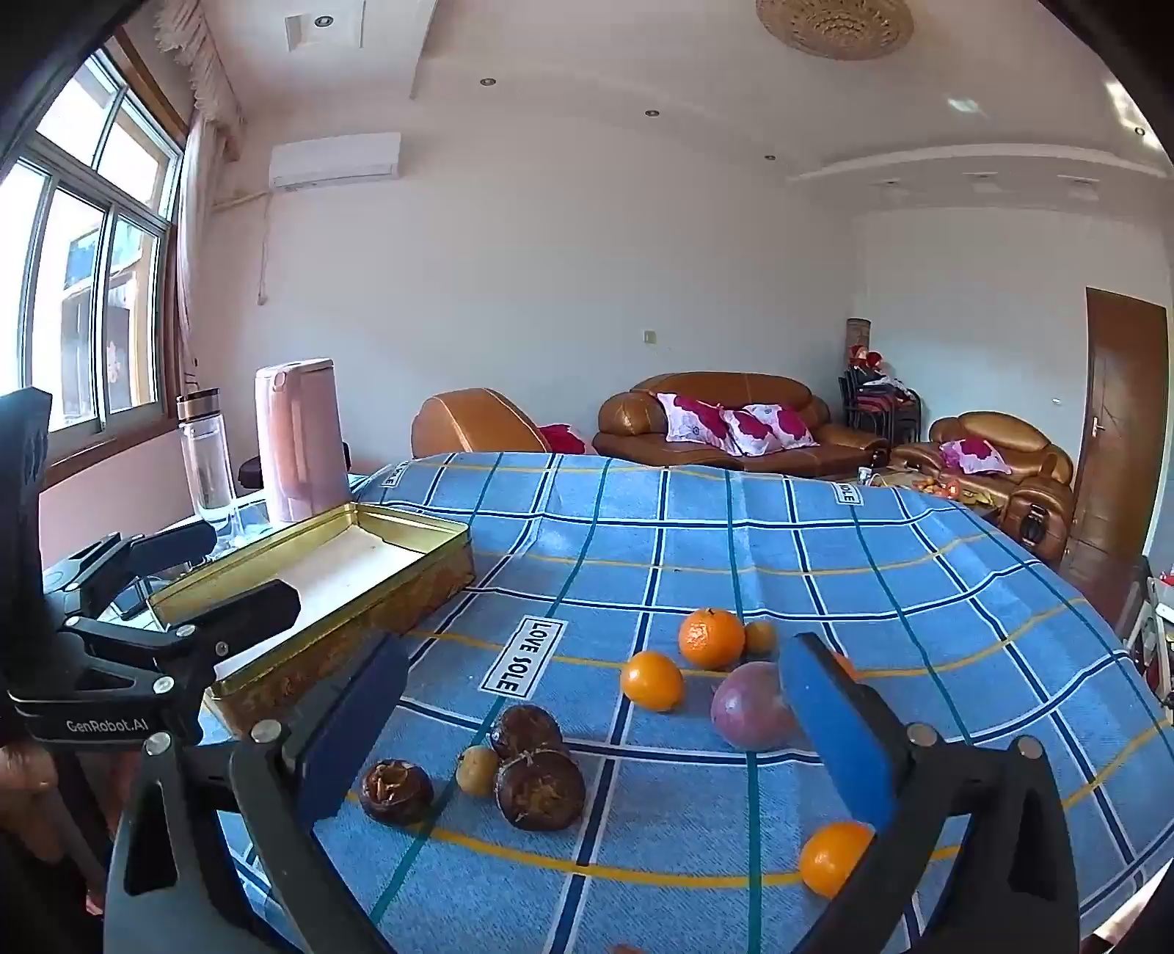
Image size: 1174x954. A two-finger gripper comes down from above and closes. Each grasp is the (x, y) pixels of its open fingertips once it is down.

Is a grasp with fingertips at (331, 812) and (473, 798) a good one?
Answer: Yes

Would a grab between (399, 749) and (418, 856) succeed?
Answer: Yes

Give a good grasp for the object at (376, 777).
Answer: [[347, 818], [451, 778]]

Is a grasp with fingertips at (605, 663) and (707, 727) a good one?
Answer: No

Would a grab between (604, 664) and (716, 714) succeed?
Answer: No

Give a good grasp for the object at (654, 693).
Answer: [[611, 714], [687, 674]]

